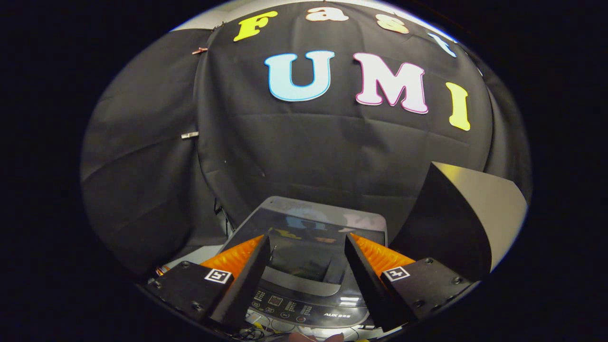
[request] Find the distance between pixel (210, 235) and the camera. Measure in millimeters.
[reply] 1050 millimeters
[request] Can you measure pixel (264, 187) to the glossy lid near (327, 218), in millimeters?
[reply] 548 millimeters
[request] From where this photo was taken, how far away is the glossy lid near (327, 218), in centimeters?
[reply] 37.6 centimeters
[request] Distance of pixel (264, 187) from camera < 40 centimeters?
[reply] no
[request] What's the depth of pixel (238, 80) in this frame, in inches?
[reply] 23.2 inches
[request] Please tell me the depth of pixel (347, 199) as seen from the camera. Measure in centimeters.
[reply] 76.1 centimeters
